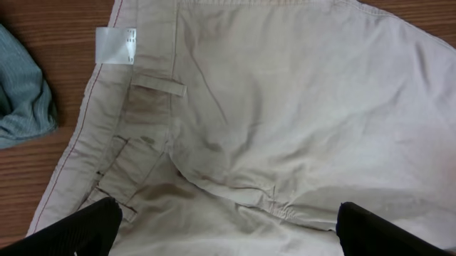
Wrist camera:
I'm teleoperating. How do I nudge the gripper in its own frame to get to the white label at (114,45)? A rough figure will do. Answer in a sentence.
Answer: Your fingertips get to the white label at (114,45) if you move the hand 12 centimeters left, 4 centimeters up and 18 centimeters forward.
